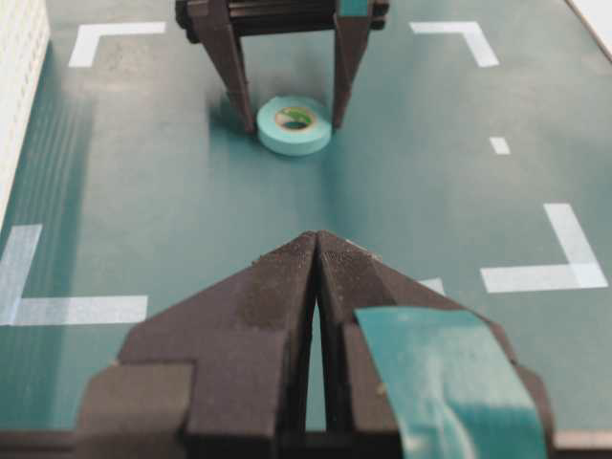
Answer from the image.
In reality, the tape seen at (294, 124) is 5cm wide.
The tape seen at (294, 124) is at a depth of 43cm.
